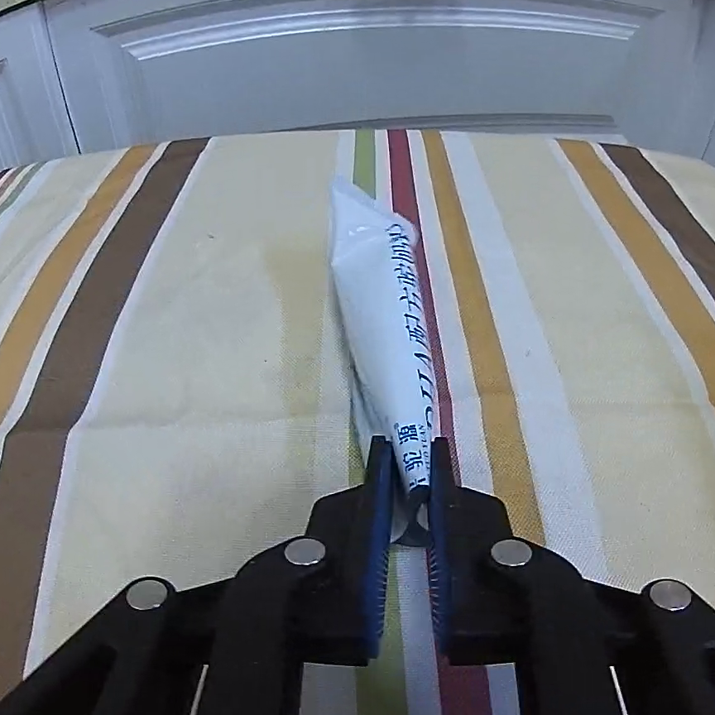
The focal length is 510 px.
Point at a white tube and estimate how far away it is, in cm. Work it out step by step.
Position in the image: (375, 274)
Edge pixels: (347, 346), (427, 336)
Size in pixels = sqrt((427 - 347)^2 + (346 - 336)^2) = 81 px
Physical size: about 2.4 cm
Depth = focal length * physical size / size in pixels = 510 * 2.4 / 81 = 15.1 cm
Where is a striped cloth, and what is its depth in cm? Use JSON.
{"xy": [58, 381], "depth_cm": 15.8}
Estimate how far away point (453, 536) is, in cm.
8.7
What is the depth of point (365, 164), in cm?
27.0
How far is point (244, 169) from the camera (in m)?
0.267
